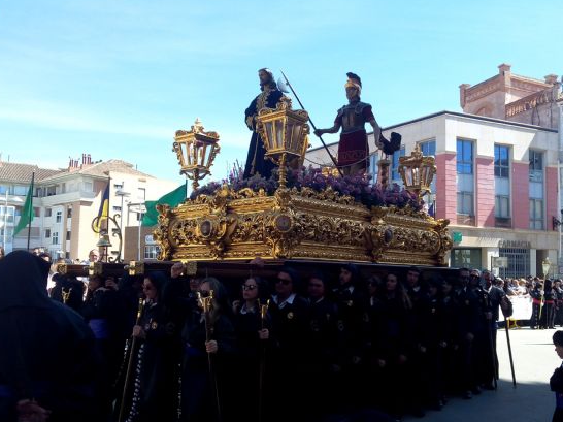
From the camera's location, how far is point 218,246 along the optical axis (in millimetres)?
6964

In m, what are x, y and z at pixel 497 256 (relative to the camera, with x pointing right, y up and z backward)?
(10.72, -2.25, -28.57)

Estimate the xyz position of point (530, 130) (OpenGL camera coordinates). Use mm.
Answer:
(12864, 4155, -29766)

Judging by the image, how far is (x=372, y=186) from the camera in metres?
8.39

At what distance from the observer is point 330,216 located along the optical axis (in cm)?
709

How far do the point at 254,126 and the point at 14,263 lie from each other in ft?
18.9

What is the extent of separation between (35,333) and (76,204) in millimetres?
47703

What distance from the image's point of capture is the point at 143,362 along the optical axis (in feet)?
18.1

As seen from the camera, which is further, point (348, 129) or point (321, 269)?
point (348, 129)

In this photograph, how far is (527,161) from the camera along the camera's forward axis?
2962 centimetres

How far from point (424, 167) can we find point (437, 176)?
60.7ft

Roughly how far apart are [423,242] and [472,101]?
1190 inches

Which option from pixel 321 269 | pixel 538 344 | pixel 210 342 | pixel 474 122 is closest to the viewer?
pixel 210 342

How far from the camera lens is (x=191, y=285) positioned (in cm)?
615

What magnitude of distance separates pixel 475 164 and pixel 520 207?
11.8 ft

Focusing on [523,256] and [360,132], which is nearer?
[360,132]

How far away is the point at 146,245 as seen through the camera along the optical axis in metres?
21.4

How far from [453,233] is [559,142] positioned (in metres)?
8.96

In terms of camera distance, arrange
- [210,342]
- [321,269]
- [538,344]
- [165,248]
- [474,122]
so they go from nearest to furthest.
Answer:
1. [210,342]
2. [321,269]
3. [165,248]
4. [538,344]
5. [474,122]

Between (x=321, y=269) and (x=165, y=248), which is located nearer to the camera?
(x=321, y=269)

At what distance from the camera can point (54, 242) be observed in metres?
50.3

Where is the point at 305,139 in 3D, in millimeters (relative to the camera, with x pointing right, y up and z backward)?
(305, 893, -7270)

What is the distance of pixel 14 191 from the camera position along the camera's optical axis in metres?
51.0
